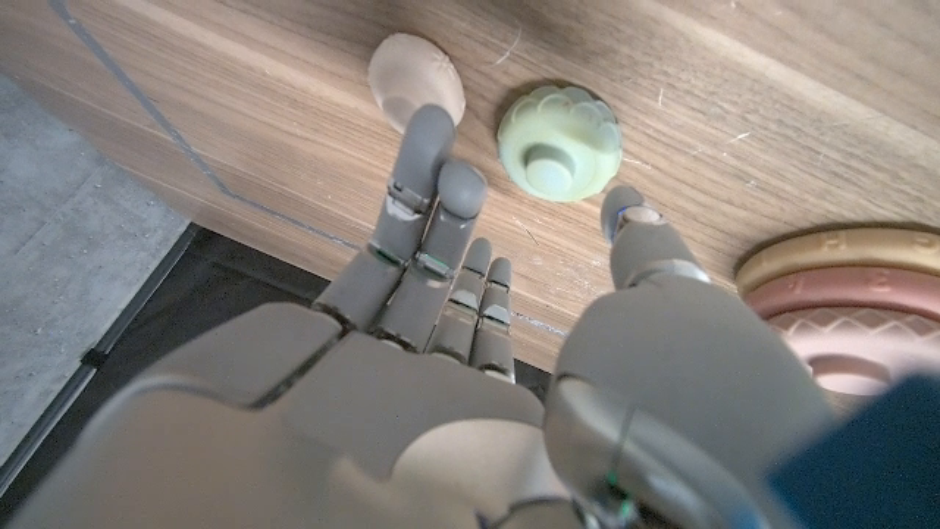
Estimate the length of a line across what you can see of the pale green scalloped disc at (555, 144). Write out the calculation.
True size ≈ 6.1 cm
Edges: (497, 144), (622, 144)
Size in the image = 622 - 497 = 125 px
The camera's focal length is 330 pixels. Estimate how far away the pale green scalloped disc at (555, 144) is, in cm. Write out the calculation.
Depth = focal length · true size / size in the image = 330 · 6.1 / 125 = 16.1 cm
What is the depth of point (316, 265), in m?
0.591
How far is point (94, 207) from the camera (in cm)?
50.5
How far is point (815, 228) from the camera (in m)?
0.171
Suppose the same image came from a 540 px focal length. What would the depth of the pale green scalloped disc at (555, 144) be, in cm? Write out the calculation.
Depth = focal length · true size / size in the image = 540 · 6.1 / 125 = 26.4 cm
